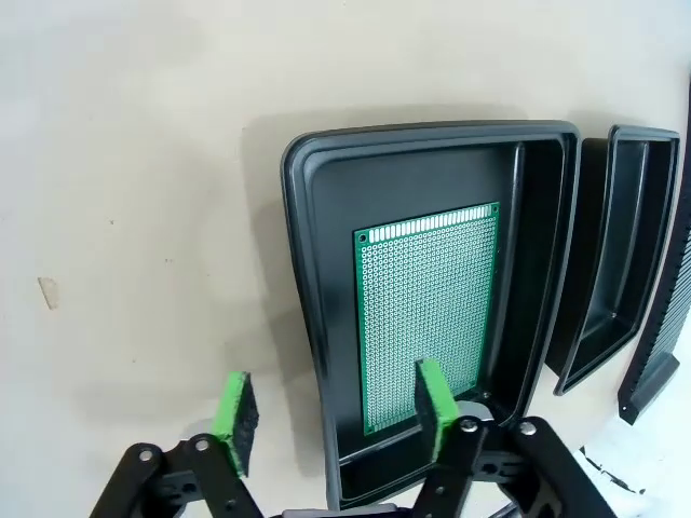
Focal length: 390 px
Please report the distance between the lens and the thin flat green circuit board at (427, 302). about 180 mm
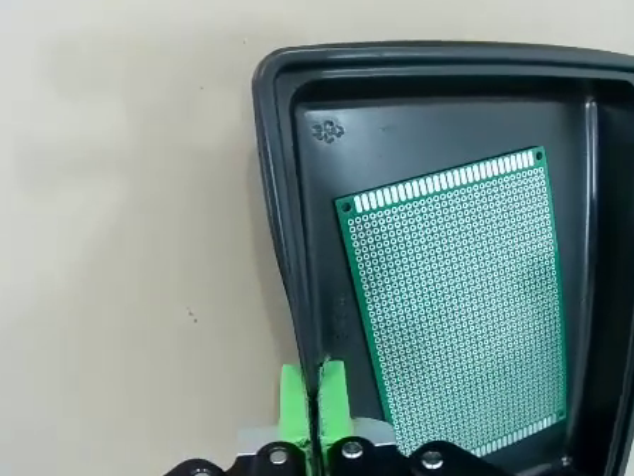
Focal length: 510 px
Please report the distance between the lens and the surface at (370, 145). about 149 mm
